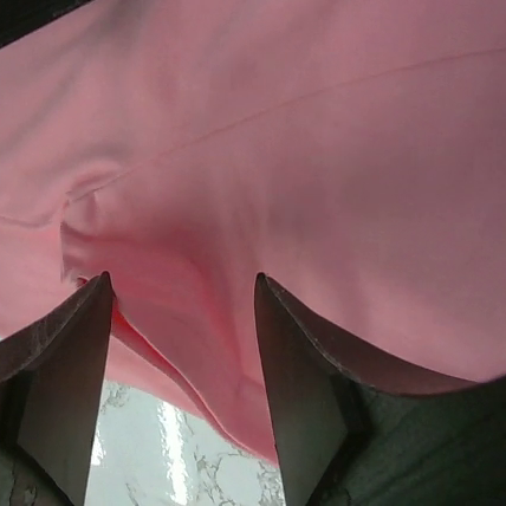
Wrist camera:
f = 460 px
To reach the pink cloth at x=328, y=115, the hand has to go right.
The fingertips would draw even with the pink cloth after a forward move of five centimetres.
